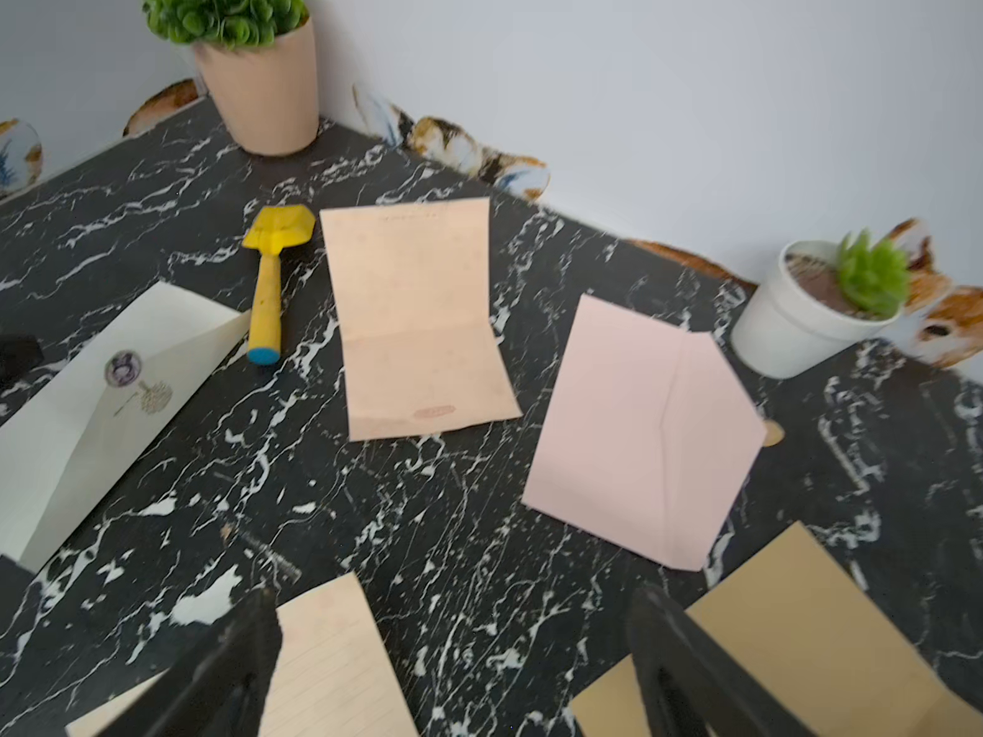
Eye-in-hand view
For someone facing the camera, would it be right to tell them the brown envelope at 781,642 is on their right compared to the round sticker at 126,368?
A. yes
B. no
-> B
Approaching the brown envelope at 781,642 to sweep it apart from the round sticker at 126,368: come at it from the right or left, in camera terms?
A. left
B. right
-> A
